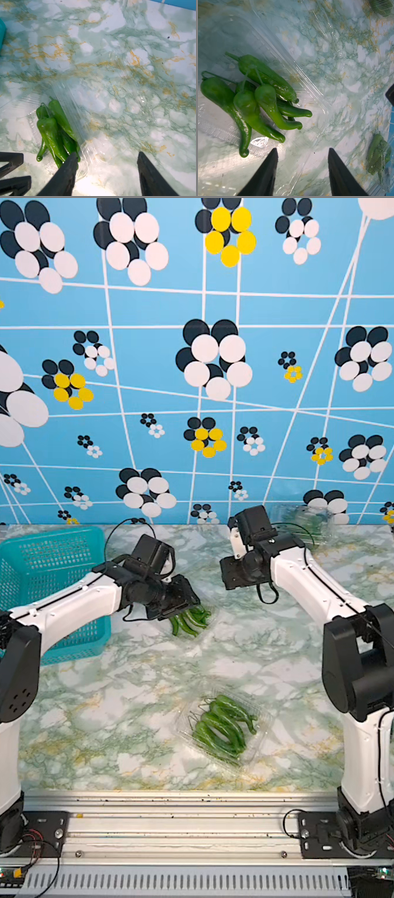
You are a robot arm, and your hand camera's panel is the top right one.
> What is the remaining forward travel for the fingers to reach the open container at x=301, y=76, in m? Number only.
0.128
